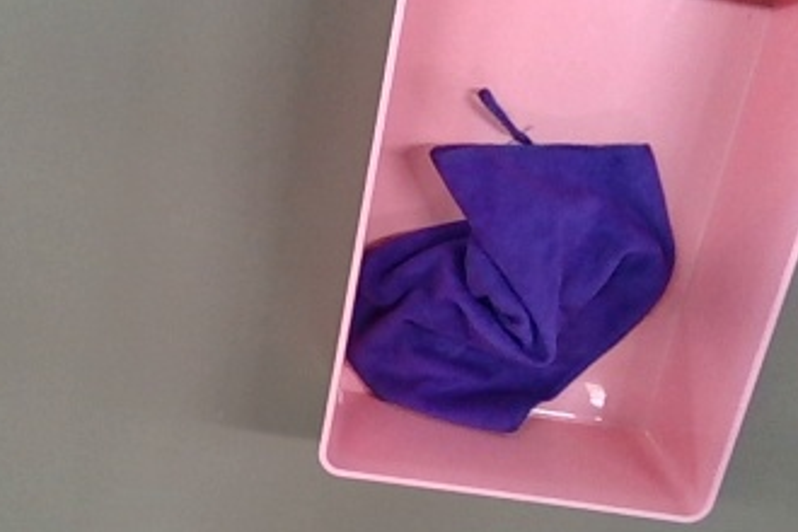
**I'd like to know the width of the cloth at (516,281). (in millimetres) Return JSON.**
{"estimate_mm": 190}

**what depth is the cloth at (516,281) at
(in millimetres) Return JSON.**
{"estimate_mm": 552}

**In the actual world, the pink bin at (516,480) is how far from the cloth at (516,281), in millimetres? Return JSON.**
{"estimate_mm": 123}

